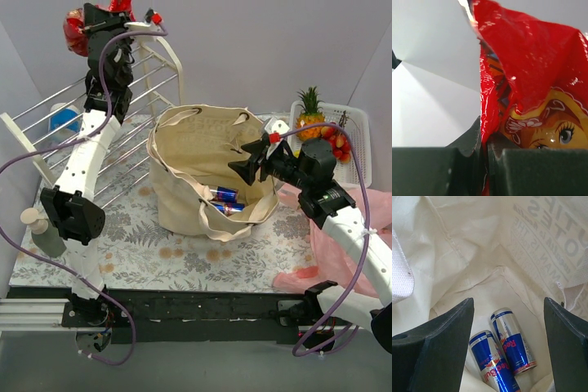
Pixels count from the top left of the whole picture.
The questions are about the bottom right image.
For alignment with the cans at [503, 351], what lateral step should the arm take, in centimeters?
1.4 centimeters to the left
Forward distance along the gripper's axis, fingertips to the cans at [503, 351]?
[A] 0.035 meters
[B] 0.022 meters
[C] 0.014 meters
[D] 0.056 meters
[D]
